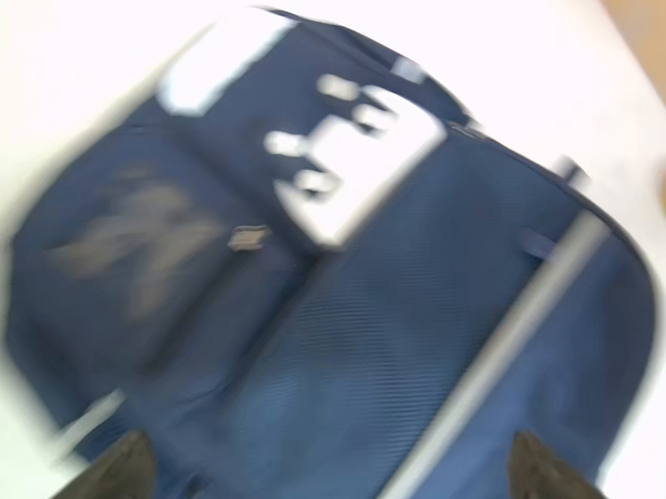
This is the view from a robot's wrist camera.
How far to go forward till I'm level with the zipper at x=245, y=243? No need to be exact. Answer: 0.16 metres.
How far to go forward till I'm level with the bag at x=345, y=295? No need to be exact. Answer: 0.12 metres.
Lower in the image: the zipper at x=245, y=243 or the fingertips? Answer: The fingertips.
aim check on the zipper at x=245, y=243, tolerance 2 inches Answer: no
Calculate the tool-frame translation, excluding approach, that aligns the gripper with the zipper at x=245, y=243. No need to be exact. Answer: 0.06 metres to the left; 0.02 metres down.
